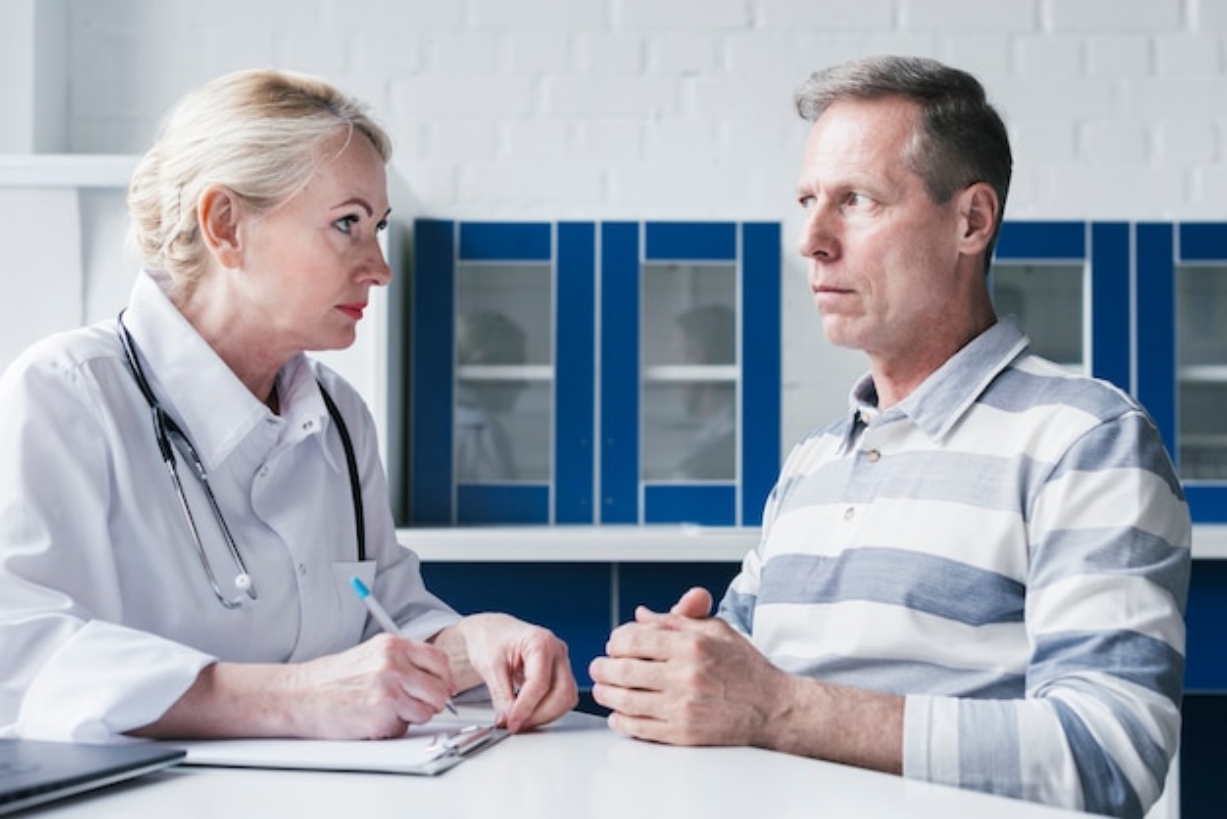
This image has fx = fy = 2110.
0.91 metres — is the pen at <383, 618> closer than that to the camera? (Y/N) N
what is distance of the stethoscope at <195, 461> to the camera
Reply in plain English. About 1.85 metres.
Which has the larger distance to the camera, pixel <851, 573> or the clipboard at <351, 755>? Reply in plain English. Pixel <851, 573> is more distant.
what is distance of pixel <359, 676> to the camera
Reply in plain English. I'd say 1.66 metres.
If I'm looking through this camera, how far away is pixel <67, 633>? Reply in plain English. Around 1.65 metres.
